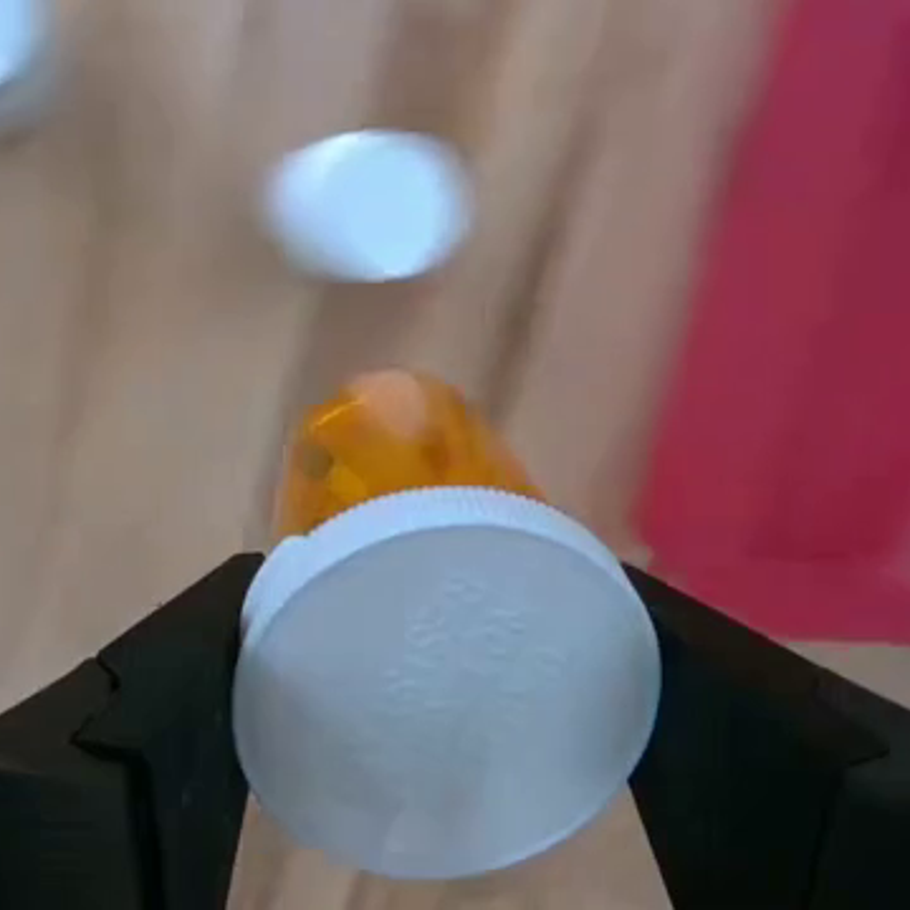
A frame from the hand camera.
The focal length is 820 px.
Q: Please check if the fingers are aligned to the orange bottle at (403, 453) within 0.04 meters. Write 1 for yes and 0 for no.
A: 1
